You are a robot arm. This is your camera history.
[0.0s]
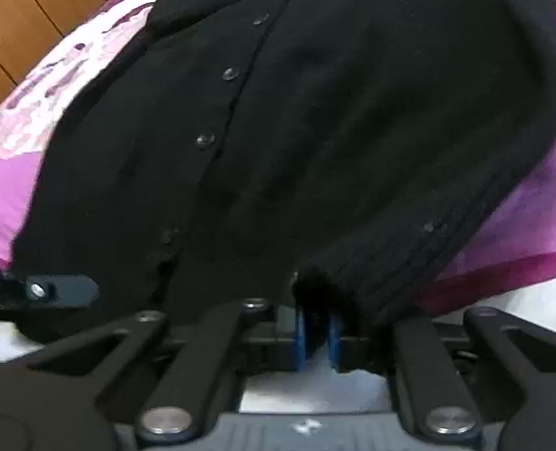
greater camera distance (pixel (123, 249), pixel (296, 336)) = Pixel (123, 249)
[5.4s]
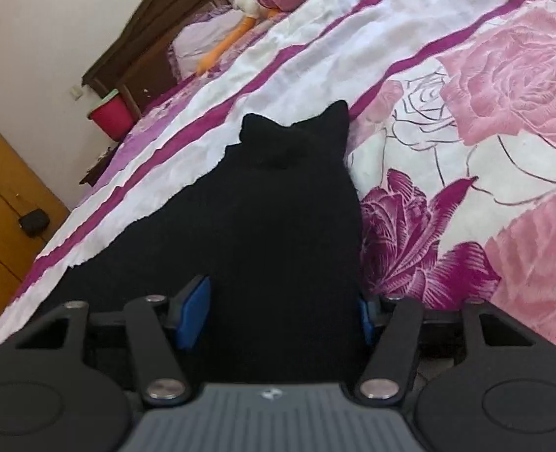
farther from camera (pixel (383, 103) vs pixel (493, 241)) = Pixel (383, 103)
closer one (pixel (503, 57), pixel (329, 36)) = Pixel (503, 57)
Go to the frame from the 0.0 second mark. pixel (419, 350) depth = 8 cm
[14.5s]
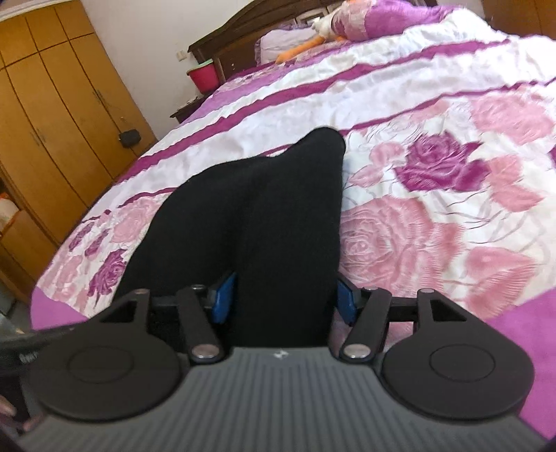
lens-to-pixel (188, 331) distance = 6 cm
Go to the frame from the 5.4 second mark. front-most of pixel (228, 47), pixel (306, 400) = Pixel (306, 400)
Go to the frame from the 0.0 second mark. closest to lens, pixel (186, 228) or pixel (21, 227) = Pixel (186, 228)
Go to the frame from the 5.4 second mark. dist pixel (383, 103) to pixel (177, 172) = 26 cm
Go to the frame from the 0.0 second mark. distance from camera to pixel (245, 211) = 21 cm
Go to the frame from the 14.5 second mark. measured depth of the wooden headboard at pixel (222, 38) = 177 cm
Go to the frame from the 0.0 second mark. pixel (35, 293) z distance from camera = 24 cm
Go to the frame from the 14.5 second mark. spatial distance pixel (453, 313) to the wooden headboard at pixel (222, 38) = 235 cm
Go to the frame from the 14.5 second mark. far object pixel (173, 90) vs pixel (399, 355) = Pixel (173, 90)
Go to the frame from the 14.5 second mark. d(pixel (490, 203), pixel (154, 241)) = 27 cm
